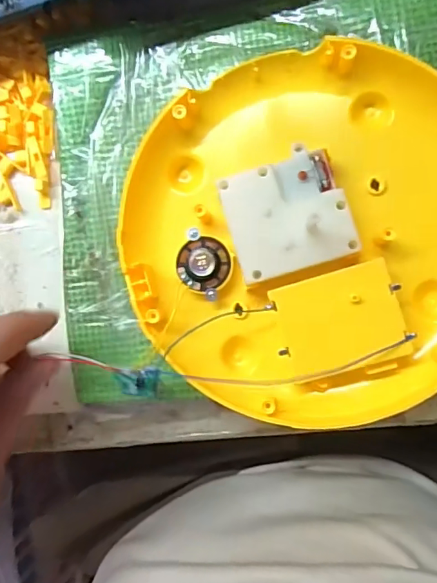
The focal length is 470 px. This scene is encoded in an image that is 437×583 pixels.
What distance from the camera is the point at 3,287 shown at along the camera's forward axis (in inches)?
11.14

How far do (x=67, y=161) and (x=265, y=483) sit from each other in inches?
9.43

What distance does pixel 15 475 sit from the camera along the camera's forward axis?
0.727 meters

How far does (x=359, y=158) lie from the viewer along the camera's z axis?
244 mm

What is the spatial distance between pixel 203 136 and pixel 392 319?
0.448 ft

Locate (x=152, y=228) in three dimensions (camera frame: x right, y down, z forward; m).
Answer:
(-0.036, -0.034, 0.251)

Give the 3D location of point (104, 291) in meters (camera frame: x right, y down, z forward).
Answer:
(-0.065, 0.000, 0.265)

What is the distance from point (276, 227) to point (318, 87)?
0.086 m

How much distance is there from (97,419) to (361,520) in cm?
16.7

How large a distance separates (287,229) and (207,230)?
50 mm

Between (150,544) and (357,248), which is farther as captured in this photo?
(150,544)

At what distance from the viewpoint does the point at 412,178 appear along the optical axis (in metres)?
0.238

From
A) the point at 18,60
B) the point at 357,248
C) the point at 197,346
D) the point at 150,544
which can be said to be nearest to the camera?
the point at 357,248

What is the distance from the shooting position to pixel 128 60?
0.262 m

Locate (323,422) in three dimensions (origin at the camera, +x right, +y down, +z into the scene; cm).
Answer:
(5.1, 6.4, 23.2)

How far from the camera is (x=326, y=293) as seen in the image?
0.228 m

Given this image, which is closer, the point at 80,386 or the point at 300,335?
the point at 300,335

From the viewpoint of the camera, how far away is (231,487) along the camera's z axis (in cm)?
32.1

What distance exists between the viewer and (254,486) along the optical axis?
1.035ft

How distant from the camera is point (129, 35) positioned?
0.860 ft

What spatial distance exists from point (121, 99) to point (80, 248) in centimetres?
8.9

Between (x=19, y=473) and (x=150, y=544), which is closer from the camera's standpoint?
(x=150, y=544)

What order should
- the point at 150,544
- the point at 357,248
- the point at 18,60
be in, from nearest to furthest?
1. the point at 357,248
2. the point at 18,60
3. the point at 150,544
